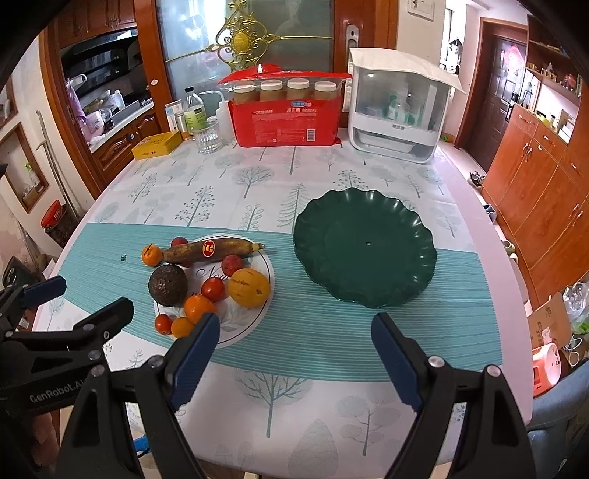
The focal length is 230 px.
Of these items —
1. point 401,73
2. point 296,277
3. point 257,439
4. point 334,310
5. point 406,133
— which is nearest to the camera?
point 257,439

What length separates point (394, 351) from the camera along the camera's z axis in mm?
85

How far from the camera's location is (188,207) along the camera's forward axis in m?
0.439

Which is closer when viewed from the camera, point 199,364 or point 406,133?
point 199,364

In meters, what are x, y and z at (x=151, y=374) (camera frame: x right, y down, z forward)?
(-0.054, 0.046, 0.063)

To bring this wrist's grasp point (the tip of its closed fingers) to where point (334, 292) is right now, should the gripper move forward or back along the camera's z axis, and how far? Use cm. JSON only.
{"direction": "forward", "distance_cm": 16.2}

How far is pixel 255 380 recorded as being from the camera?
246mm

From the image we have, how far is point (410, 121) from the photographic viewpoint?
0.448m

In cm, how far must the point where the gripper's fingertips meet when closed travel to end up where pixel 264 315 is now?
18.2

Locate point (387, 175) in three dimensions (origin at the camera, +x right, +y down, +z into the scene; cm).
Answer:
(22.3, -18.8, 49.1)

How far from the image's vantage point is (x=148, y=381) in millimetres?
59

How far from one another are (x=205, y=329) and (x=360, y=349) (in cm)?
22.9

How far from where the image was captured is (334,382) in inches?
9.55

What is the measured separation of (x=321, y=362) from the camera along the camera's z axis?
0.849 ft

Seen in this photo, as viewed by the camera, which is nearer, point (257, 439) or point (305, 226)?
point (257, 439)

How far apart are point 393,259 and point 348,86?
0.516m

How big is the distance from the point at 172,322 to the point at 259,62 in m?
0.771

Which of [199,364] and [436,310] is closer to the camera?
[199,364]

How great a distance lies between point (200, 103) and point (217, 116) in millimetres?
102

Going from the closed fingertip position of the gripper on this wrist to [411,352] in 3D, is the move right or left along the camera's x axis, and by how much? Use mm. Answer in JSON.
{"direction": "right", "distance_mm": 47}

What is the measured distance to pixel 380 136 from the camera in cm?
51.4

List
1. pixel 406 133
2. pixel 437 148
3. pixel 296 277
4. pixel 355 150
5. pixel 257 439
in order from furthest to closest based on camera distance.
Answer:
pixel 437 148
pixel 355 150
pixel 406 133
pixel 296 277
pixel 257 439

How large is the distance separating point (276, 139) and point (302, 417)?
0.617 m

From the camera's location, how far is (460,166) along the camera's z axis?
1.921 metres

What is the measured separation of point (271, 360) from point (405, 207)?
1.156 ft

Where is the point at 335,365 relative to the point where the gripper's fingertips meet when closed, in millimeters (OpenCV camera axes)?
(50, 105, 126)

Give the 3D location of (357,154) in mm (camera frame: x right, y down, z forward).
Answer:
(170, -270, 554)
